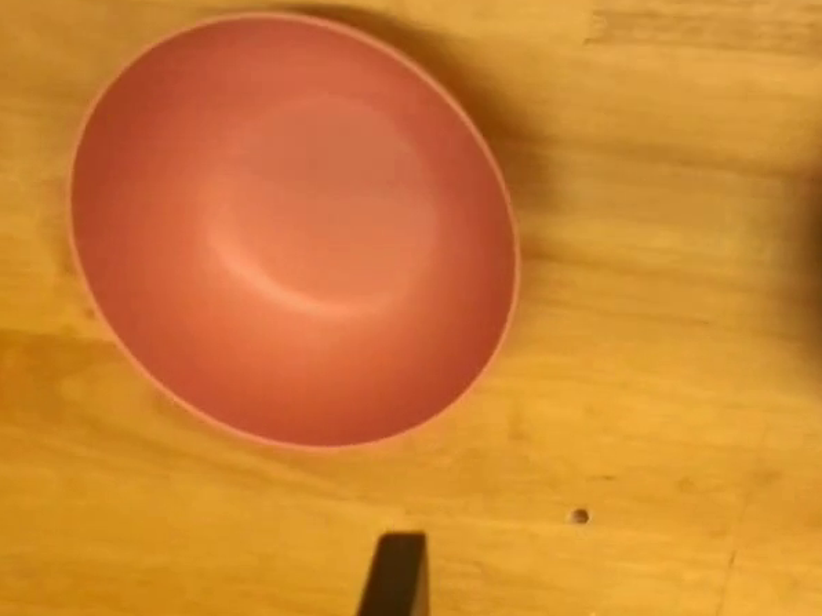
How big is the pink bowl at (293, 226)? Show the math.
Physical span ≈ 17.7 cm
Edges: (167, 39), (422, 422)
Apparent span = √((422 - 167)² + (422 - 39)²) = 460 px
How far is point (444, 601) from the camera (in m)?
0.554
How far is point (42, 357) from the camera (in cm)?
49.1
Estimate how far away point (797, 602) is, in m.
0.535
